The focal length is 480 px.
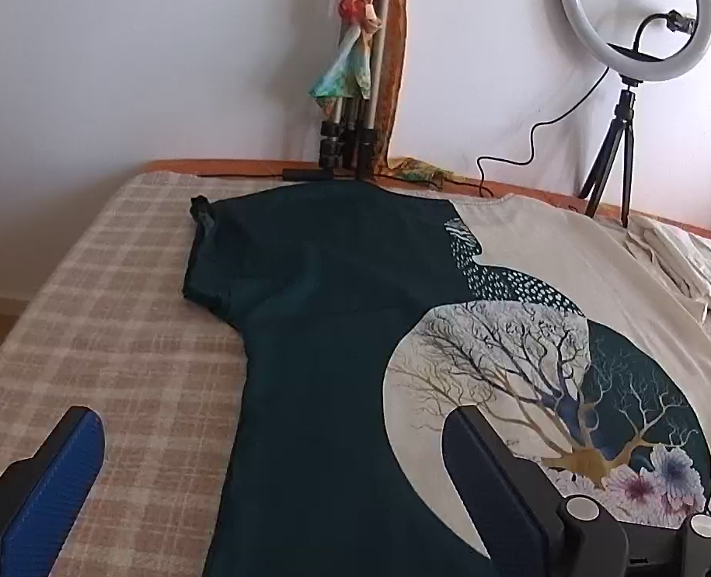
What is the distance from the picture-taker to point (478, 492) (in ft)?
0.304

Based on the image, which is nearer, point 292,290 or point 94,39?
point 292,290

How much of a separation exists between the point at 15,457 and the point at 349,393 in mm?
223

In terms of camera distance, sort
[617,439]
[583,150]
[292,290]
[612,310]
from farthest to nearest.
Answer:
1. [583,150]
2. [612,310]
3. [292,290]
4. [617,439]

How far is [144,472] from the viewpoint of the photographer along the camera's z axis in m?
0.242

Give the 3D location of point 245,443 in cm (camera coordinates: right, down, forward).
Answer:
(-6.2, 9.2, 26.6)

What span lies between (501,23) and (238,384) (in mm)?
584

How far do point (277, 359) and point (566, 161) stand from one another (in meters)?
0.608

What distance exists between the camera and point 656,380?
0.364m

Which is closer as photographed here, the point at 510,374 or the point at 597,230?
the point at 510,374

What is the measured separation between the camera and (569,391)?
34.1 cm

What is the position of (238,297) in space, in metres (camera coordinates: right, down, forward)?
(-0.092, 0.007, 0.367)

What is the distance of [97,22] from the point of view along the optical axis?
517mm

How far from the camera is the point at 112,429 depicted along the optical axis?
0.857 ft

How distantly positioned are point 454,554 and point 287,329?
201 millimetres

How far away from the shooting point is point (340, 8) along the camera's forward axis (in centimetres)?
49.4

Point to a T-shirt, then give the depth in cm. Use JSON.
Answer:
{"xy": [360, 353], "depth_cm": 34.5}

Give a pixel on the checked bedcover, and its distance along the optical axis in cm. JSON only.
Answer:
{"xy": [112, 324], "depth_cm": 34.1}

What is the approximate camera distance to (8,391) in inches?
10.42
